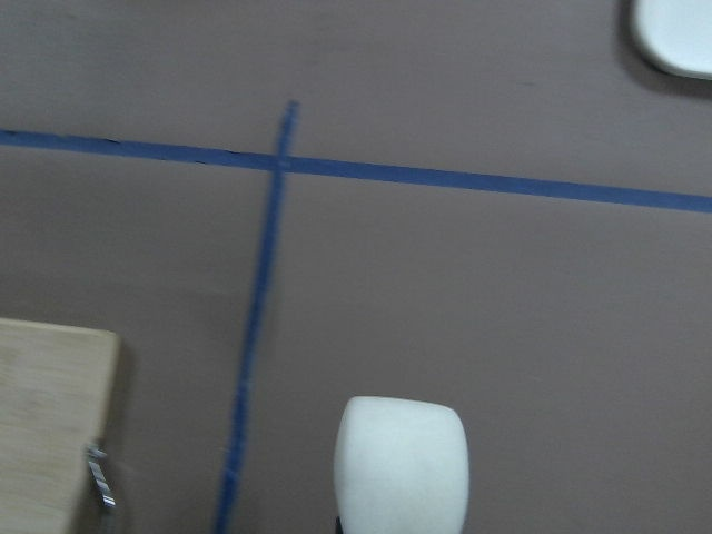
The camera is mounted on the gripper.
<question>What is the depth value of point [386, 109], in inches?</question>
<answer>12.5</answer>
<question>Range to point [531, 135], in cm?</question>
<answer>31.5</answer>
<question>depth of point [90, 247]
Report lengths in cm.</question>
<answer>30.5</answer>
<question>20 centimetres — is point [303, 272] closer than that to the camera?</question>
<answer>Nope</answer>
